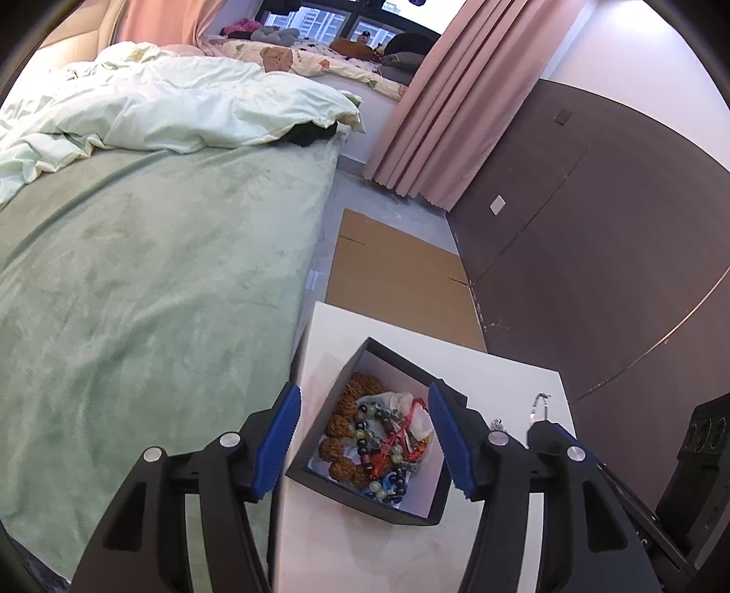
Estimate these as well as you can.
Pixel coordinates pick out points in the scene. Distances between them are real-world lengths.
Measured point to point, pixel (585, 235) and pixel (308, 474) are 42.1 inches apart.
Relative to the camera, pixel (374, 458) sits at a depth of 7.3 inches.
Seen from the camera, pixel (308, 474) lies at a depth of 5.8 inches.
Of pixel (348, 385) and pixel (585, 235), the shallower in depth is pixel (348, 385).
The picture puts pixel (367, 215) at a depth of 53.8 inches.
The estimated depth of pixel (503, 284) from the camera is 44.2 inches.
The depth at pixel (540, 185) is 38.5 inches.
